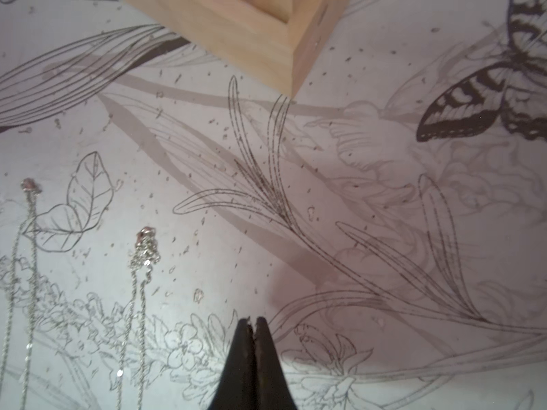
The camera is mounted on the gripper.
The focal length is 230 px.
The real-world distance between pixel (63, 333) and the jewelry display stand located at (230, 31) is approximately 17.1 cm.
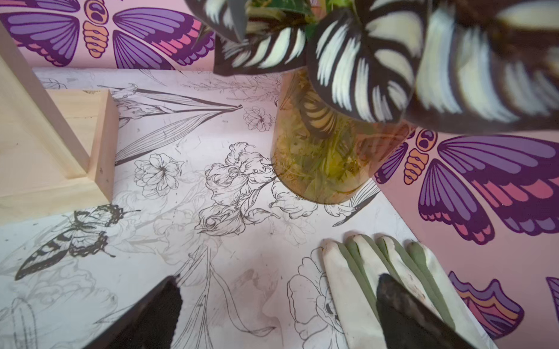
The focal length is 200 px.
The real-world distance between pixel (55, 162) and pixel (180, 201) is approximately 10.6 cm.
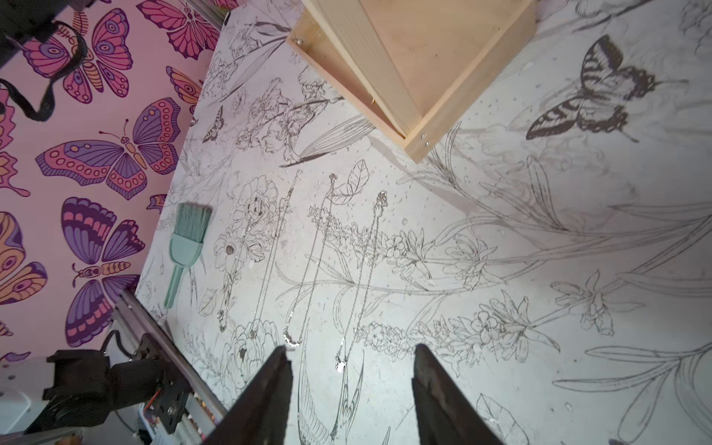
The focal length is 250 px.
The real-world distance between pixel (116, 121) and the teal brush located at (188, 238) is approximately 34.5 cm.
